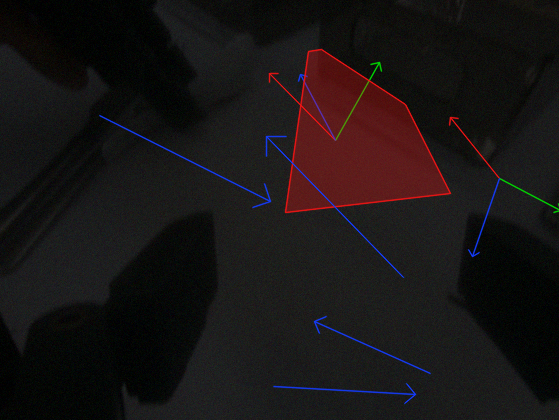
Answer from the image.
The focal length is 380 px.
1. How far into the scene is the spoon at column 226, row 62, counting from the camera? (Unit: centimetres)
roughly 27.5 centimeters
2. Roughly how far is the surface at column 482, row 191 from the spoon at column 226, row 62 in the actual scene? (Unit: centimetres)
roughly 19.5 centimeters
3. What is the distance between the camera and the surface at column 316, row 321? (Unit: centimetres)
roughly 17.7 centimeters
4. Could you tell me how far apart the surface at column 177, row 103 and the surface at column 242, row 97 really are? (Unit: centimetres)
roughly 6.3 centimeters
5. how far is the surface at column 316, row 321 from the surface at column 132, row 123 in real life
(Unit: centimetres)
roughly 17.5 centimeters
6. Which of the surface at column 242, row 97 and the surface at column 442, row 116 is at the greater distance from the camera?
the surface at column 242, row 97
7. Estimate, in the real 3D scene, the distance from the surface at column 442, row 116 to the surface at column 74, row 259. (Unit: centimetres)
roughly 22.8 centimeters
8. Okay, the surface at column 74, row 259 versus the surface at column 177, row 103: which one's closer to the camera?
the surface at column 74, row 259
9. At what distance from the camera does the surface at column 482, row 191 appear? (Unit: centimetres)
roughly 22.5 centimeters
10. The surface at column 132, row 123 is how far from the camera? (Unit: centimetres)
roughly 25.4 centimeters
